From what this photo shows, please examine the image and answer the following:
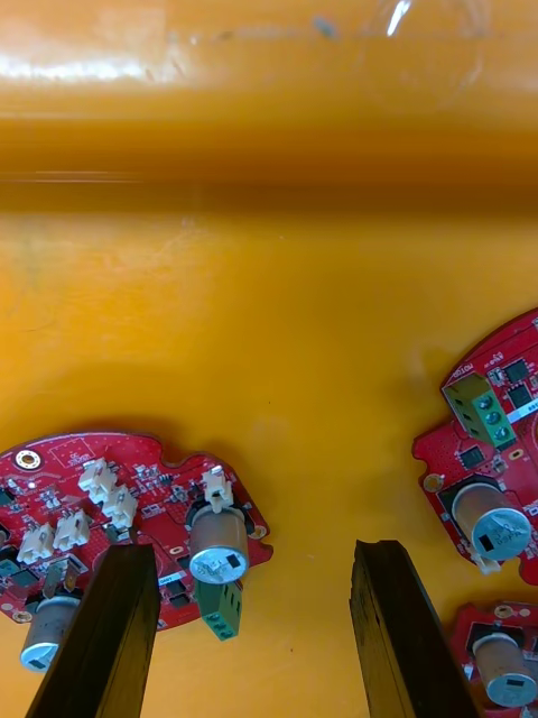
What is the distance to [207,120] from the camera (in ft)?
0.340

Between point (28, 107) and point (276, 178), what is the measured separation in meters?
0.060

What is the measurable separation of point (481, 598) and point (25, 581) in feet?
0.511

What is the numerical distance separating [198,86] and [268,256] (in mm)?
42

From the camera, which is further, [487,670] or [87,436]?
[487,670]

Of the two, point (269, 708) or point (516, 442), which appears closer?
point (516, 442)

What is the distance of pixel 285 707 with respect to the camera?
0.176m

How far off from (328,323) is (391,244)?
26 millimetres

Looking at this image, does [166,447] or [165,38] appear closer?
[165,38]

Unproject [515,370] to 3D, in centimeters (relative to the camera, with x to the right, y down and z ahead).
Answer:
(7.3, 0.6, 12.5)

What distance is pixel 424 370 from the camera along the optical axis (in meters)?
0.127

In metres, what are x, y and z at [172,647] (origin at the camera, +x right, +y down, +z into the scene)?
(-0.032, 0.111, 0.162)

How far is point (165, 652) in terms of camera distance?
163 mm

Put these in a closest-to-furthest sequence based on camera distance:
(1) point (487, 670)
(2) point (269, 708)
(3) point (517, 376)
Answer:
(3) point (517, 376) → (1) point (487, 670) → (2) point (269, 708)

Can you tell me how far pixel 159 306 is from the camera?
11.8 centimetres

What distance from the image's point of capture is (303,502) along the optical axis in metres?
0.141

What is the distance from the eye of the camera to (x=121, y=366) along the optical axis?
123 millimetres

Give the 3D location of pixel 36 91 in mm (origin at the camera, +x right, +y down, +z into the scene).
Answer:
(-51, -59, 100)

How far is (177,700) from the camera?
0.565 feet

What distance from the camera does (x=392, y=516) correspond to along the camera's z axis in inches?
5.70

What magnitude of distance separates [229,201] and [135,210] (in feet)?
0.077

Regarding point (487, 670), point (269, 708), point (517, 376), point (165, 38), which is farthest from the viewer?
point (269, 708)

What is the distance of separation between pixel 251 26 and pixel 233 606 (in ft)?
0.524
